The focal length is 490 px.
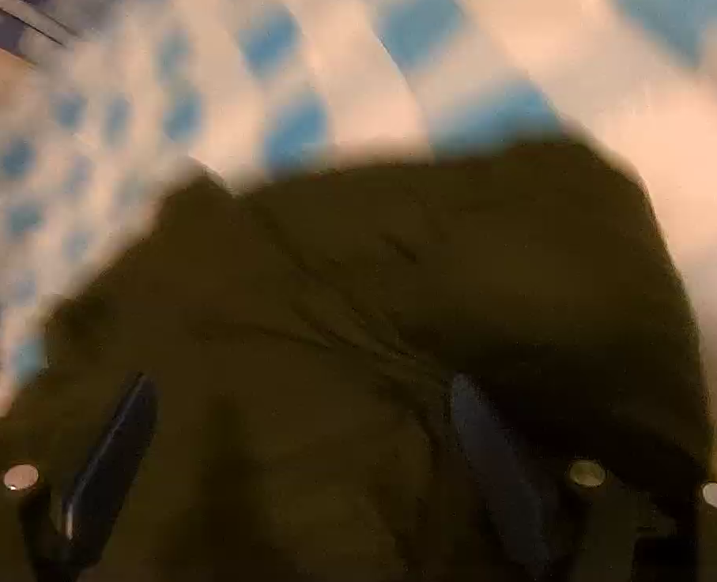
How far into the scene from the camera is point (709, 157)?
0.134 m

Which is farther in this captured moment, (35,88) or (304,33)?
(35,88)

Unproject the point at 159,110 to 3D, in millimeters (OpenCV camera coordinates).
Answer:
(-202, -184, 444)

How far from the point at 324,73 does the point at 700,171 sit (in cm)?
24.7

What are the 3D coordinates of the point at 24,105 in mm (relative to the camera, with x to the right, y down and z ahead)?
(-481, -266, 549)

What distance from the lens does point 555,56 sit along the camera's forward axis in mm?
185

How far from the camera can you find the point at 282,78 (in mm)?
339

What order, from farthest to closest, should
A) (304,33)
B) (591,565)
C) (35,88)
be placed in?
(35,88) > (304,33) > (591,565)

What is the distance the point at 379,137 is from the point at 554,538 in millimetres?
225

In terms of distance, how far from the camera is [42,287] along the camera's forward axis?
1.723ft

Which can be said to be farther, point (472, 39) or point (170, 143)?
point (170, 143)

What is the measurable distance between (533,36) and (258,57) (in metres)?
0.252

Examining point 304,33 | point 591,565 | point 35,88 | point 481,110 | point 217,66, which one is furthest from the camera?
point 35,88

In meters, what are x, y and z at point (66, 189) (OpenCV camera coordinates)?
(-0.387, -0.131, 0.557)

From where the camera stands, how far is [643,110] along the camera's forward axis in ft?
0.499

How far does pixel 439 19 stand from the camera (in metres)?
0.242

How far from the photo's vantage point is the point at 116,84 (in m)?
0.513

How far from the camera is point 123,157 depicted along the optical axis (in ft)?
1.574

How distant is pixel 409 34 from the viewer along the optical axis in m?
0.256

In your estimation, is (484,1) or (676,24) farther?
(484,1)

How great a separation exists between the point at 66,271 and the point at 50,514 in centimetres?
53.3

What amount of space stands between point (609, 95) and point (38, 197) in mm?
674

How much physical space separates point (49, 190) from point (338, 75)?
49.0 centimetres
